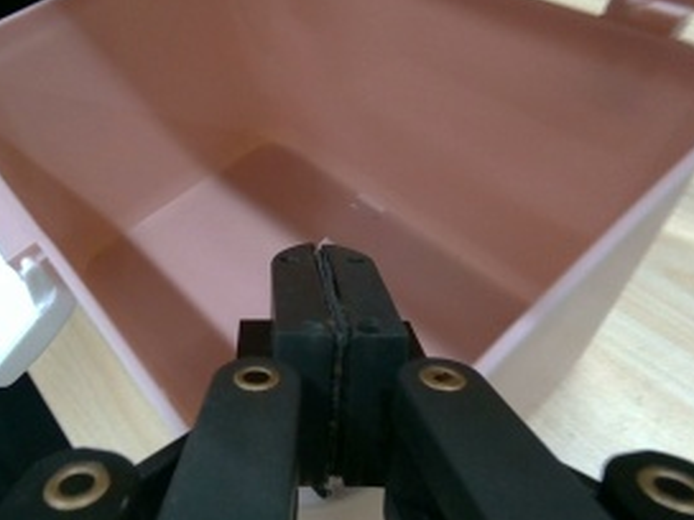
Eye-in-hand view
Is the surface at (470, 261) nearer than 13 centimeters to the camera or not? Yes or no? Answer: no
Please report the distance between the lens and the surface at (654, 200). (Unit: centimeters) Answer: 12.3 centimeters
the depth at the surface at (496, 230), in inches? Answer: 9.8 inches
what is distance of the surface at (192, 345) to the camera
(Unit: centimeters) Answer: 24.9 centimeters
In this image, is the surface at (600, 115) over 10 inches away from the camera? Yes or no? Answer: no
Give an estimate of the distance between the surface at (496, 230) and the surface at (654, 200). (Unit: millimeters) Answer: 125 millimeters
